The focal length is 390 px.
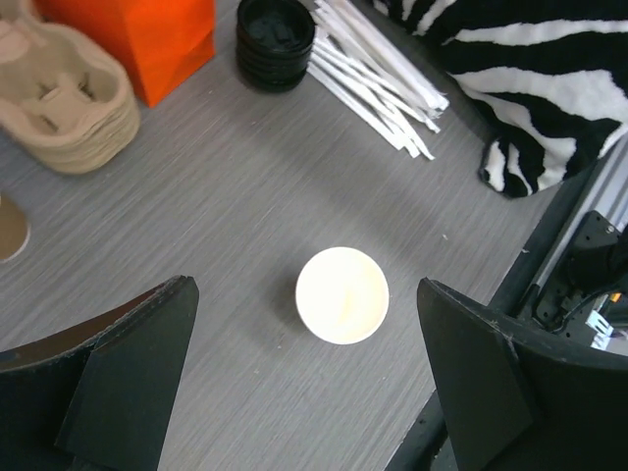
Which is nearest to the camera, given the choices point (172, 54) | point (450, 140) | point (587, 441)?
point (587, 441)

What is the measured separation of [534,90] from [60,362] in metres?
0.553

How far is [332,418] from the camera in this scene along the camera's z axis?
413 millimetres

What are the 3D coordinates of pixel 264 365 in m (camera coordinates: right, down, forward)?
(-0.054, 0.136, 0.409)

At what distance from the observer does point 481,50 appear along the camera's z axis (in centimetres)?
47.4

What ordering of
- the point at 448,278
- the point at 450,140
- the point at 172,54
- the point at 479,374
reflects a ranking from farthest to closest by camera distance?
the point at 450,140 → the point at 448,278 → the point at 172,54 → the point at 479,374

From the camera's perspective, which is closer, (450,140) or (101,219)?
(101,219)

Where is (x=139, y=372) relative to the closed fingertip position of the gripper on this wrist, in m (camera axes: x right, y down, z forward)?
(-0.042, 0.017, -0.050)

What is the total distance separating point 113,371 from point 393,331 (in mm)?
400

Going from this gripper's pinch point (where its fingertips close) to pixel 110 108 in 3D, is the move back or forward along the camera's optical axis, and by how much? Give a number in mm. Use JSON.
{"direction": "forward", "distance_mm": 182}

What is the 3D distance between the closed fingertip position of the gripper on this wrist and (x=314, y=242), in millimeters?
305

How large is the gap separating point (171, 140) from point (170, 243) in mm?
121

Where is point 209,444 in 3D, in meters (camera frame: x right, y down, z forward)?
(-0.105, 0.206, 0.379)

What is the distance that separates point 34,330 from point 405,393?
39.1cm

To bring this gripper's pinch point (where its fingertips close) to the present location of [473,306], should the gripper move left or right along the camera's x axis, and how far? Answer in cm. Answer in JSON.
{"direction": "right", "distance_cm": 4.9}

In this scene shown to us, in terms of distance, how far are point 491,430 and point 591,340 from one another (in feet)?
1.781

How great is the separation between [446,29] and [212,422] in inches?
21.20

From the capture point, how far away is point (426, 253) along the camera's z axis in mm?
486

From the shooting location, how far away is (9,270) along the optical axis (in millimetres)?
373

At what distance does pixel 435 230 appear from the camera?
497 millimetres

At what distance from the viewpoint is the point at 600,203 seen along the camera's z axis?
577 mm

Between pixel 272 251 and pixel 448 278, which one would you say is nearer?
pixel 272 251

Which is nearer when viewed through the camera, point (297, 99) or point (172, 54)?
point (172, 54)

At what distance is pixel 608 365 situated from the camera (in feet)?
0.208

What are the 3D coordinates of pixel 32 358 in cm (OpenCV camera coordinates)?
(-5.2, 2.2, 7.1)

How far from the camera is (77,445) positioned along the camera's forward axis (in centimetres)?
7.4

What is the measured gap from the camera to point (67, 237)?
1.286 ft
